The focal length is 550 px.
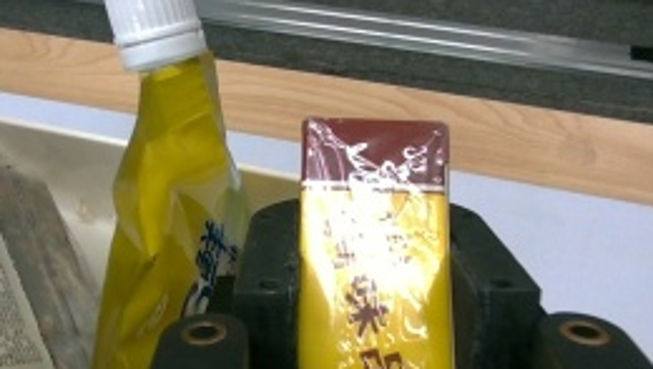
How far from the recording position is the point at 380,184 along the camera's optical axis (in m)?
0.091

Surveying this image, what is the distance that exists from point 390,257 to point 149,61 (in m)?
0.072

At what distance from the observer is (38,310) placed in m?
0.208

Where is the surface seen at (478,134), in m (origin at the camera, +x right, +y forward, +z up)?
(0.103, 0.375, 0.034)

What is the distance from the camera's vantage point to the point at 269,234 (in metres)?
0.091

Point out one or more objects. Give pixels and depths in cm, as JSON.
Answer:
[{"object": "white screw cap", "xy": [154, 16], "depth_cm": 12.2}]

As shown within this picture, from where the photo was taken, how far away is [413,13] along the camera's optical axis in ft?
3.984

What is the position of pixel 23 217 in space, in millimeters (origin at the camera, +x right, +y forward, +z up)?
(-134, 237, -15)

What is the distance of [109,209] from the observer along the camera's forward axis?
0.311 meters

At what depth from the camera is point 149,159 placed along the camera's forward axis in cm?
11.4

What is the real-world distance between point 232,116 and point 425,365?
0.324 meters

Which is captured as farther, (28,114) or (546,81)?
(546,81)

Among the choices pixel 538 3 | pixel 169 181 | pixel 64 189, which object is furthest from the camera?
pixel 538 3

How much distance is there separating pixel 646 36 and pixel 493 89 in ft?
1.149

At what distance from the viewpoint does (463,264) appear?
0.082m

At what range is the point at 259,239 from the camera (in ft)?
0.293

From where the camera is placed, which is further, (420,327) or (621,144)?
(621,144)

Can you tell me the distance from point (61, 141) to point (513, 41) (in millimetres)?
1081
